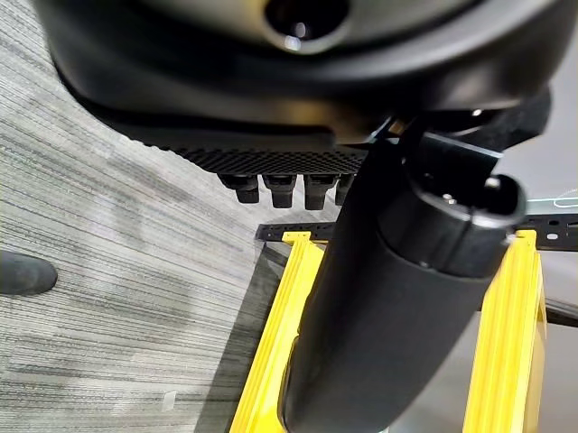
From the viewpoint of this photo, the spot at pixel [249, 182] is 0.164 metres away.
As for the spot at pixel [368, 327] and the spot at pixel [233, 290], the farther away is the spot at pixel [233, 290].
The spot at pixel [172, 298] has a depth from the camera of 0.594 metres.
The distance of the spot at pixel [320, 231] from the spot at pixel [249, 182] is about 0.433 metres.
